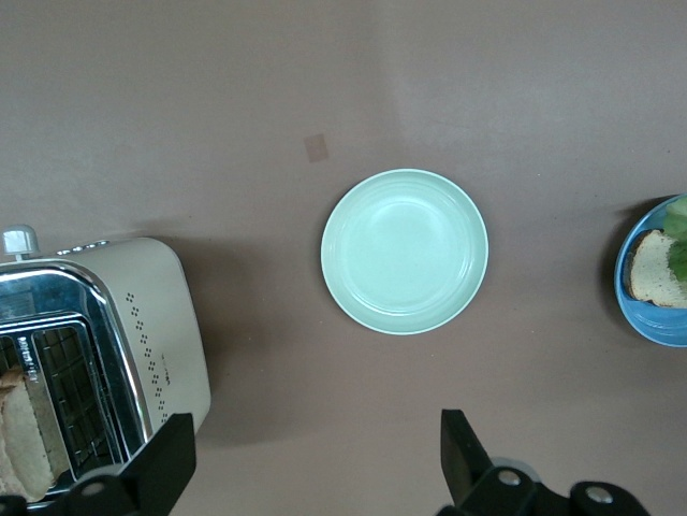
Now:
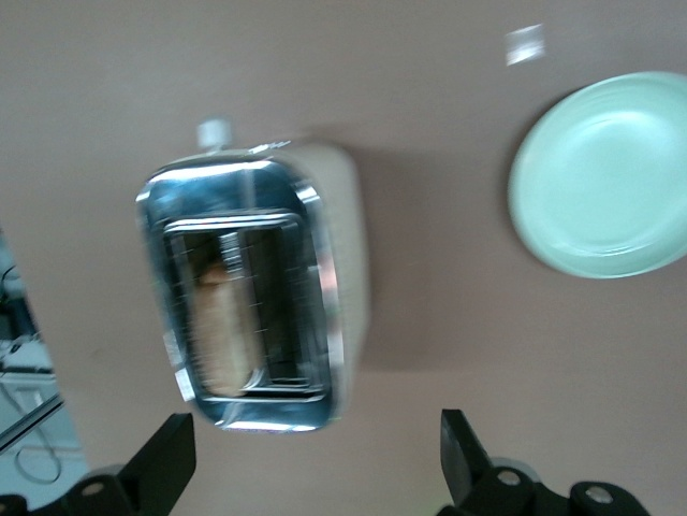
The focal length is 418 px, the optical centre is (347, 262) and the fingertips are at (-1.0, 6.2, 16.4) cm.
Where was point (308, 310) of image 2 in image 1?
[110, 400]
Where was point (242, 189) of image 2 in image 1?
[30, 296]
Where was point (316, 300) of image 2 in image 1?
[117, 391]
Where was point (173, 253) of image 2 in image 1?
out of view
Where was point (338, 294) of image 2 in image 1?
[135, 384]
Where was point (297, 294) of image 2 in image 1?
[100, 385]
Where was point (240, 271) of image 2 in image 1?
[36, 372]
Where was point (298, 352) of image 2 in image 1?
[107, 443]
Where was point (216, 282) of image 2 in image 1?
[10, 385]
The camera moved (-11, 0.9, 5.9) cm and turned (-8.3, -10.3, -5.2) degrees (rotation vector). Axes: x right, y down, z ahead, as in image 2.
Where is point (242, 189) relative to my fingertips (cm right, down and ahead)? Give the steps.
Same point in image 1: (30, 296)
Lens distortion: small
With the camera's turn undone = (30, 296) rotated by (8.3, 10.3, 5.2) degrees = (135, 212)
Parallax in x = 135 - 242 = -107 px
Pixels from centre = 135 - 347 = -212 px
Depth = (focal length * move right - pixels from centre * move ahead) / parallax = (418 * (-11) - (-212) * 5.9) / (-107) = (-4598 - (-1250.8)) / (-107) = -3347.2 / (-107) = 31.3 cm
Right of the camera = (x - centre x) * depth / focal length = (242 - 347) * 31.3 / 418 = -7.9 cm
Down from the camera = (y - centre y) * depth / focal length = (189 - 262) * 31.3 / 418 = -5.5 cm
Offset = (right, down, depth) - fingertips = (-7.9, -5.5, 31.3) - (-1.0, 6.2, 16.4) = (-6.9, -11.7, 14.9) cm
Would closing now pinch that exact spot? no
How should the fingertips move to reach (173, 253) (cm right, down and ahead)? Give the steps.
Same point in image 1: out of view, so can't triangulate
Estimated depth ~ 33.6 cm
Right of the camera = (x - centre x) * depth / focal length = (173 - 347) * 33.6 / 418 = -14.0 cm
Down from the camera = (y - centre y) * depth / focal length = (253 - 262) * 33.6 / 418 = -0.7 cm
Offset = (right, down, depth) - fingertips = (-14.0, -0.7, 33.6) - (-1.0, 6.2, 16.4) = (-13.0, -6.9, 17.2) cm
Would closing now pinch that exact spot? no
